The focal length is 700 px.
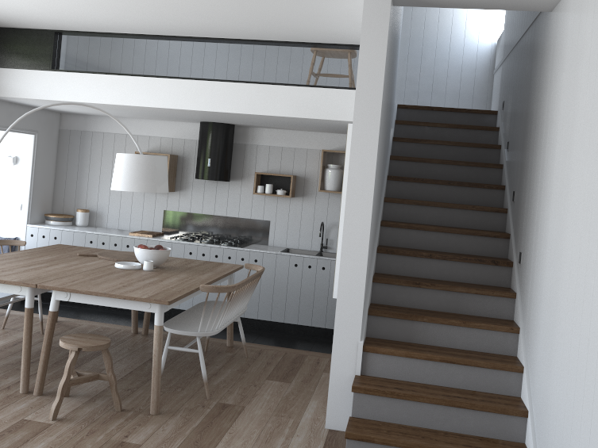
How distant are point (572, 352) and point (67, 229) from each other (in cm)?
631

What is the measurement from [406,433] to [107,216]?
5607mm

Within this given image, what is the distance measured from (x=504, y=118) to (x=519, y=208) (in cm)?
163

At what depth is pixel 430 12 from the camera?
7.98m

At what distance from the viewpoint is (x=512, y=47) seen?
6.41 m

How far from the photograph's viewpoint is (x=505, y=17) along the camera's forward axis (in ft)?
23.9

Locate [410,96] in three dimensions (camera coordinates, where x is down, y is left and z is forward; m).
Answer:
(-1.47, -1.29, 8.06)

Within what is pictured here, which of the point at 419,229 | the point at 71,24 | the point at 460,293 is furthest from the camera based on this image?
the point at 71,24

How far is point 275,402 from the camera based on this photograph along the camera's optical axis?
5.10 metres

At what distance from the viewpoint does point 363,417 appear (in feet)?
14.4

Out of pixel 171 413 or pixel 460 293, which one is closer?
pixel 171 413

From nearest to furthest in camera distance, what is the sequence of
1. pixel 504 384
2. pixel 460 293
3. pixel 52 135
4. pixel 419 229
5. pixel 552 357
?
pixel 552 357
pixel 504 384
pixel 460 293
pixel 419 229
pixel 52 135

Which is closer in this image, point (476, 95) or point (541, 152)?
point (541, 152)

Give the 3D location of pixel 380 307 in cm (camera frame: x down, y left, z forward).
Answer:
(58, -57, 501)

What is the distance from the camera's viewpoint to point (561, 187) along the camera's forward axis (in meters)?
3.87

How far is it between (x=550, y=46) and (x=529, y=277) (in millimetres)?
1501

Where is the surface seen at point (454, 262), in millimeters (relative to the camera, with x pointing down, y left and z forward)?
(280, -1161, 5325)

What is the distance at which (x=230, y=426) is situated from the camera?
4.54m

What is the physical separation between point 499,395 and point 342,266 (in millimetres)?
1250

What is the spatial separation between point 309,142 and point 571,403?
213 inches

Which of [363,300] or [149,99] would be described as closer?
[363,300]

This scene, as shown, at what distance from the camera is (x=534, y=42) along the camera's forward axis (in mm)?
5197

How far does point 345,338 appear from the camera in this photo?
463 centimetres
